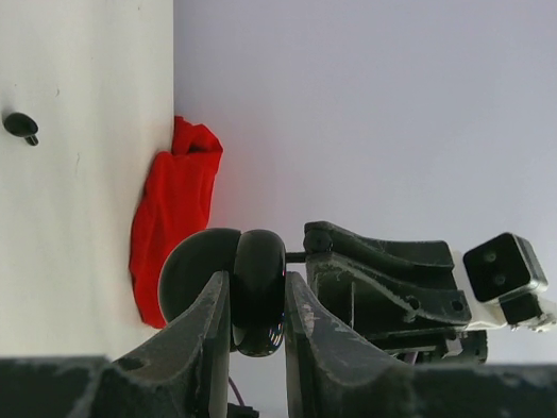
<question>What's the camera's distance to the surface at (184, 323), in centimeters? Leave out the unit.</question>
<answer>9.3</answer>
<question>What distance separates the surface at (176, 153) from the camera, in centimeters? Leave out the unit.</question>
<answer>65.2</answer>
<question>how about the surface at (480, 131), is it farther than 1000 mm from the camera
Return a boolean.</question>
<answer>false</answer>
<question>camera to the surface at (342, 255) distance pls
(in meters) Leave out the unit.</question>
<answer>0.238</answer>
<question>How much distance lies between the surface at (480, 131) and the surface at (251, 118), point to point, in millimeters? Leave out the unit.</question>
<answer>411</answer>
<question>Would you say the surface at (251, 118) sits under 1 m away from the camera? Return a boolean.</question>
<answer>true</answer>
